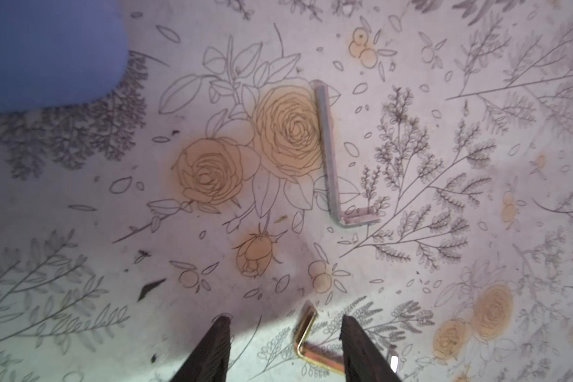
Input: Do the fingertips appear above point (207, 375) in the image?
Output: Yes.
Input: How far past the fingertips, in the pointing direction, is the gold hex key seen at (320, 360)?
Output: Approx. 0.9cm.
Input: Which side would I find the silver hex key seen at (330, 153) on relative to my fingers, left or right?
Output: Right.
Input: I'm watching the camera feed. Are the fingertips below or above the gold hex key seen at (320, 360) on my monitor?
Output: Above.
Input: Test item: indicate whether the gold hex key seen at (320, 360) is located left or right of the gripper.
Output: Right.
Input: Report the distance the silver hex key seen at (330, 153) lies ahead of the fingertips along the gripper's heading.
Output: Approx. 4.2cm.
